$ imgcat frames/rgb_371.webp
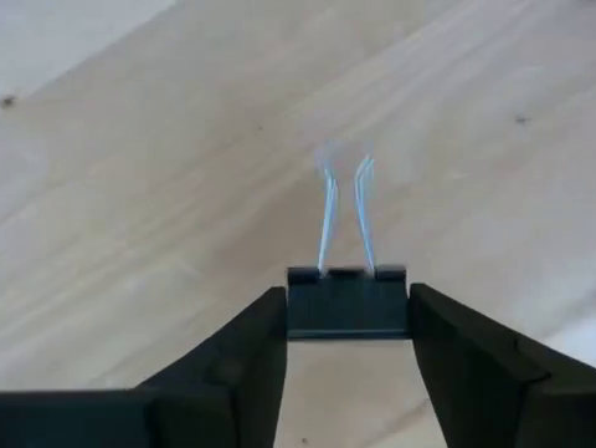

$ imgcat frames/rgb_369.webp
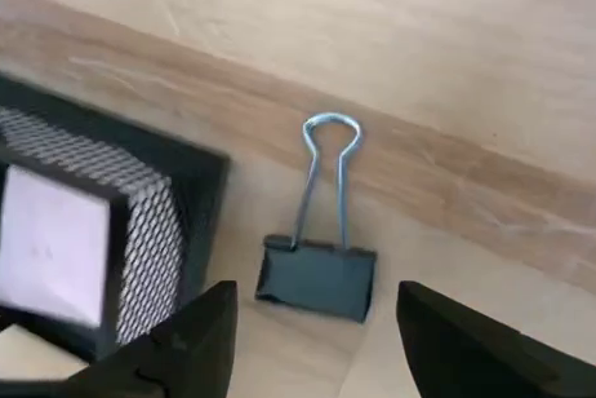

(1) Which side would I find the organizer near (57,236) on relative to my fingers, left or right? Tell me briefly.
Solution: Hmm, left.
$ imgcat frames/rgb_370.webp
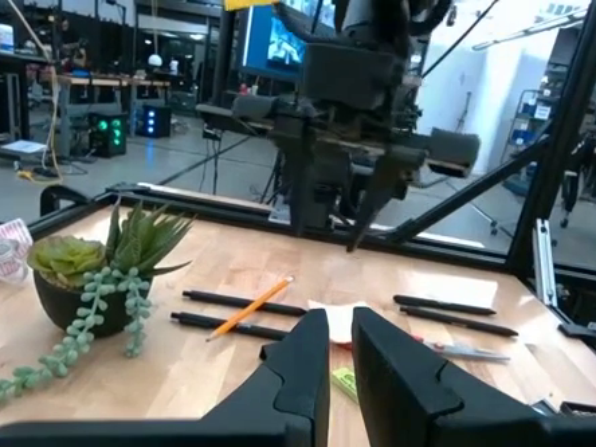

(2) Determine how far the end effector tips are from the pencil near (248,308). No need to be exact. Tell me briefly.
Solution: 0.37 metres, roughly.
